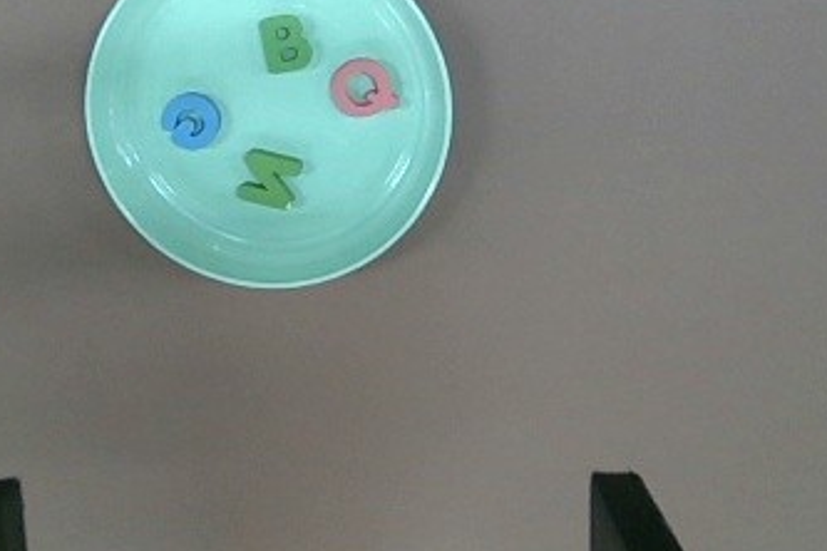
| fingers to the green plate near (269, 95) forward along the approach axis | 38.4cm. |
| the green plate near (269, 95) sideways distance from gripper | 4.2cm to the left. |
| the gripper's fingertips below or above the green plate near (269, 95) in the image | Below. |
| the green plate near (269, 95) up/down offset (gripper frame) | 4.2cm up. |
